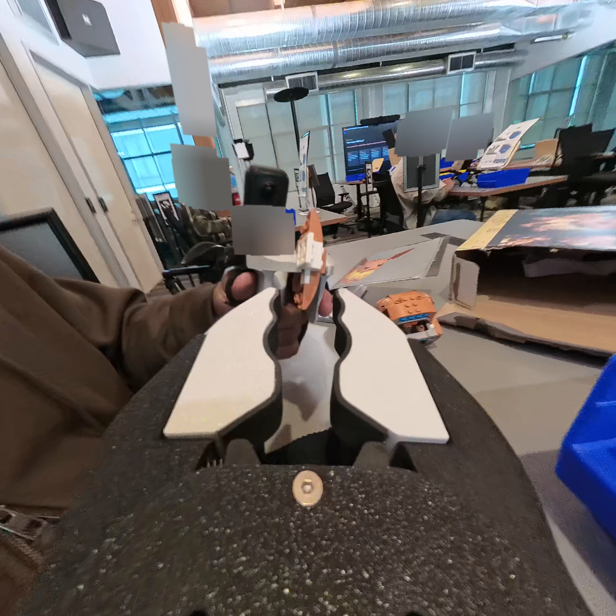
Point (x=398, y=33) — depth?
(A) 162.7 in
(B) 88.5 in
A
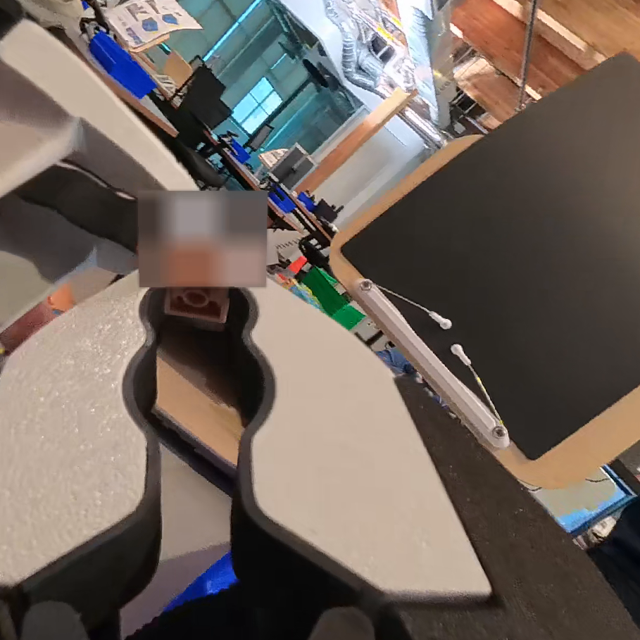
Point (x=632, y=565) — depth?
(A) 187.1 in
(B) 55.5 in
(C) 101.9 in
B
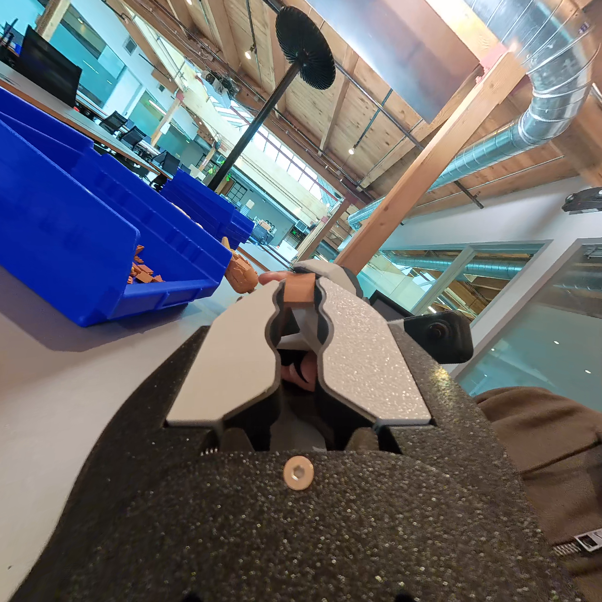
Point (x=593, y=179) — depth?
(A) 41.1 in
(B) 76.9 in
B
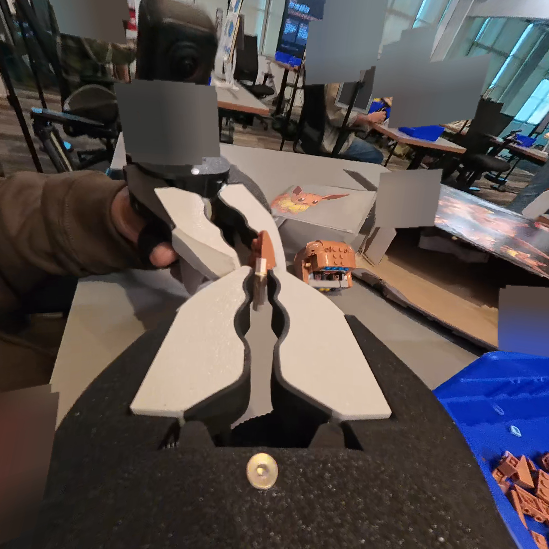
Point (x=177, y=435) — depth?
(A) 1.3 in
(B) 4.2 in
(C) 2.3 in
C
